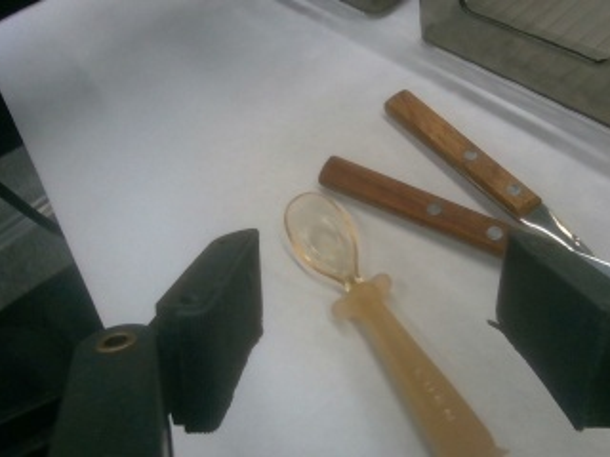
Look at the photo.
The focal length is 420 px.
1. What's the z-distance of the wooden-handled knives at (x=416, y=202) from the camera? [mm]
180 millimetres, roughly.
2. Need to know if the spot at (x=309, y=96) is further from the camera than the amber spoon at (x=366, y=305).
Yes
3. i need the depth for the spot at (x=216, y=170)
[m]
The spot at (x=216, y=170) sits about 0.241 metres away.
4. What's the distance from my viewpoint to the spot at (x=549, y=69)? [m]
It's about 0.188 metres away.
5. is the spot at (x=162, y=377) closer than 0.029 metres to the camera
No
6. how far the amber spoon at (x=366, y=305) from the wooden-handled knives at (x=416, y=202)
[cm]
Estimated: 5.2 centimetres.
